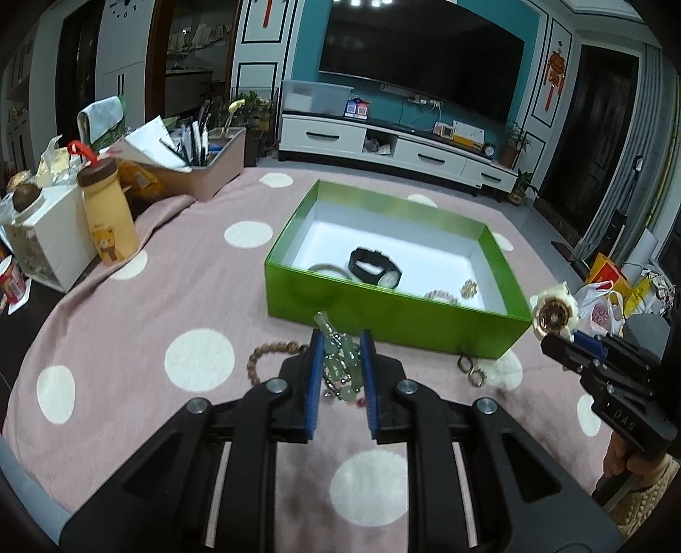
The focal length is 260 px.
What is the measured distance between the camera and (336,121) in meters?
1.61

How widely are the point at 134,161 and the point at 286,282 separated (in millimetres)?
336

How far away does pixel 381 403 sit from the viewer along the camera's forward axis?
2.81 inches

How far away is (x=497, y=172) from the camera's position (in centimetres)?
184.7

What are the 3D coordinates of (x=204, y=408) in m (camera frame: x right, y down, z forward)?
(-0.042, 0.042, 0.064)

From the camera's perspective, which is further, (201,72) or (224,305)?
(201,72)

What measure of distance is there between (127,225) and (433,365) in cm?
42.5

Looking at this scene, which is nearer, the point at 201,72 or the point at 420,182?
the point at 420,182

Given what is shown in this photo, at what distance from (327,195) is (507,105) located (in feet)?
7.85

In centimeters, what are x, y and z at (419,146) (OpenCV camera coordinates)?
(59.0, -91.8, 174.0)

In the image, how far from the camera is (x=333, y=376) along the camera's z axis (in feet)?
0.39

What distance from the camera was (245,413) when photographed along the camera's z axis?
63mm

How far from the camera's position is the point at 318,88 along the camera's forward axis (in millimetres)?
1465

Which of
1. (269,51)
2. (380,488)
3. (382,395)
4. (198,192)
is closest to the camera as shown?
(382,395)

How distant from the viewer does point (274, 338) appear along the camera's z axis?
24.5 centimetres

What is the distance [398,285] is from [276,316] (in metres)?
0.16

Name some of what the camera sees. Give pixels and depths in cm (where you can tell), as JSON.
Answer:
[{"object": "open green box", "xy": [383, 317], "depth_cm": 23.6}, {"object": "yellow bear bottle", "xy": [109, 213]}, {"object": "pink pen holder", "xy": [209, 170], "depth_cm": 38.7}, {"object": "white box", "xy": [47, 238]}, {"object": "black watch", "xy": [375, 266]}]

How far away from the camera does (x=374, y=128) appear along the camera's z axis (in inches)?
65.00
